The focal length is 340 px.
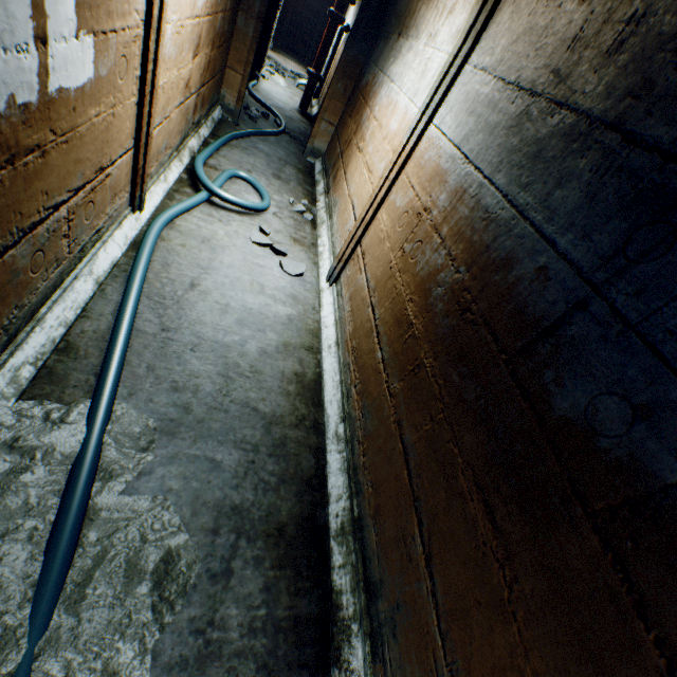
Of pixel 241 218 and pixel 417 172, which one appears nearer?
pixel 417 172

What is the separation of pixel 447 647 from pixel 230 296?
233cm

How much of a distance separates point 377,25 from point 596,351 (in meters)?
5.56

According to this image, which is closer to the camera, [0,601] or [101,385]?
[0,601]

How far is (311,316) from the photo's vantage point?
291cm

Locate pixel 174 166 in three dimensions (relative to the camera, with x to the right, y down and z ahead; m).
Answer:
(-1.60, -1.67, 3.30)

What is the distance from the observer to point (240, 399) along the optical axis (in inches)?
80.8

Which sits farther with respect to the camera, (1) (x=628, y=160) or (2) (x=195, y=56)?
(2) (x=195, y=56)

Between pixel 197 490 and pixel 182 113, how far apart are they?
332 cm

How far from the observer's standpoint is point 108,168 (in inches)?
76.3

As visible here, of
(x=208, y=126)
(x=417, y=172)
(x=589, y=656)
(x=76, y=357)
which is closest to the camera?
(x=589, y=656)

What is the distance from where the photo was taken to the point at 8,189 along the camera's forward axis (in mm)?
1186

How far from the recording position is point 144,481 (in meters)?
1.54

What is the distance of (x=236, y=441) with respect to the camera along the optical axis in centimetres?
187

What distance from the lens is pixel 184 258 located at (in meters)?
2.66

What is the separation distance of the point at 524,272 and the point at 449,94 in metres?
1.59

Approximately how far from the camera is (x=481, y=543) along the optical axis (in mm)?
1057

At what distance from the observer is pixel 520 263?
4.03 ft

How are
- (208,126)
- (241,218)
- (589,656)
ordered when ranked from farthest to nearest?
(208,126) > (241,218) > (589,656)

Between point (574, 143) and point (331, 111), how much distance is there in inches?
196

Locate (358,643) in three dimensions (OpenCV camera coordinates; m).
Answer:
(0.08, 1.26, 1.40)

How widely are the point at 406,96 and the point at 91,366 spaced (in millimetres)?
3026

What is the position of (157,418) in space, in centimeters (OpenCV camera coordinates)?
(-94, 41, 175)
